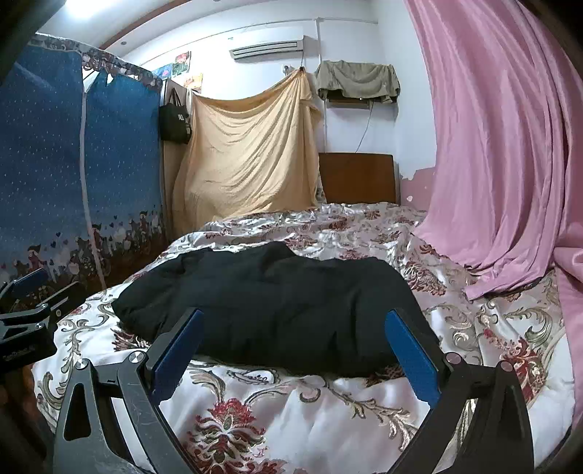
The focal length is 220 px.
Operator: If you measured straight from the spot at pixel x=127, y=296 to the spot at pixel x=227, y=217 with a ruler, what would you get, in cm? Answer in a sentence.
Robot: The 3D distance between the spot at pixel x=127, y=296 and the spot at pixel x=227, y=217 comes to 127.1 centimeters.
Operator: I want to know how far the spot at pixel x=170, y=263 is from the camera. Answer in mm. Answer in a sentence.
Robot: The spot at pixel x=170, y=263 appears at a camera distance of 432 millimeters.
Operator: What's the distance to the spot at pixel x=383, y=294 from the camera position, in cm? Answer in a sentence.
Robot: The estimated depth of the spot at pixel x=383, y=294 from the camera is 32.9 centimeters.
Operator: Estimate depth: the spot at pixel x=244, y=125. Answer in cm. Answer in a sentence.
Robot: From where the picture was taken, the spot at pixel x=244, y=125 is about 177.7 centimeters away.
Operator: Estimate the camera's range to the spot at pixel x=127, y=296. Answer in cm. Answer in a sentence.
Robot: From where the picture was taken, the spot at pixel x=127, y=296 is about 31.7 centimeters away.
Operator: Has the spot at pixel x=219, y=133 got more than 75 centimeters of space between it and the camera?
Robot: yes
